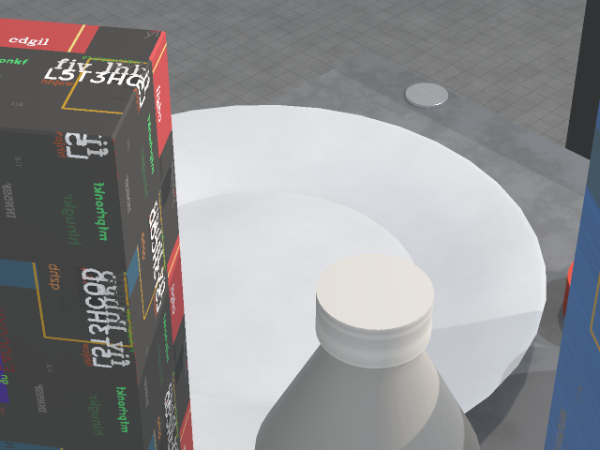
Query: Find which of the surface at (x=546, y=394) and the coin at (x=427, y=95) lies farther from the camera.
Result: coin at (x=427, y=95)
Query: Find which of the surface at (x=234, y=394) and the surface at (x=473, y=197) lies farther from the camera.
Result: surface at (x=473, y=197)
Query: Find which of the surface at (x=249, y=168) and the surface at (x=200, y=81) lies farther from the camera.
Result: surface at (x=200, y=81)
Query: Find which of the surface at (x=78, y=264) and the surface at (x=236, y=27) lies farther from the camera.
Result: surface at (x=236, y=27)
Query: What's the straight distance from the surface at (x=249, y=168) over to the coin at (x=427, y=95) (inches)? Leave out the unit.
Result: 5
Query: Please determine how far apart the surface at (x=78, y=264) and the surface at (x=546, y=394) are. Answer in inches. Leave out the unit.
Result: 11
